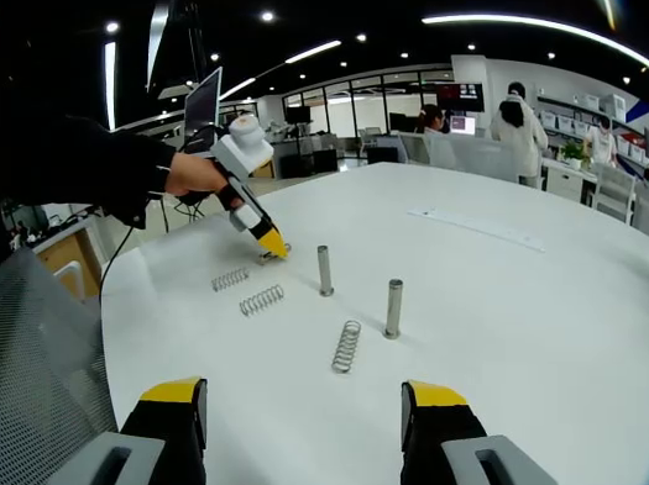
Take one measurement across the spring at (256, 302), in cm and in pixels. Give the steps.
Physical span ~ 5.5 cm
Edges: (241, 310), (282, 290)
Apparent span = sqrt((282 - 241)**2 + (310 - 290)**2) = 46 px
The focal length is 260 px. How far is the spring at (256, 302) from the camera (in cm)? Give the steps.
Depth = focal length * physical span / apparent span = 260 * 5.5 / 46 = 31.1 cm
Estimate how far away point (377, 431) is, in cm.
15.1
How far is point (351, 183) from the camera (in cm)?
77.7
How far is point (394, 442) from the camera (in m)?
0.140
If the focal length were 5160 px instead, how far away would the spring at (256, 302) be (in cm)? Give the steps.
Depth = focal length * physical span / apparent span = 5160 * 5.5 / 46 = 617.0 cm
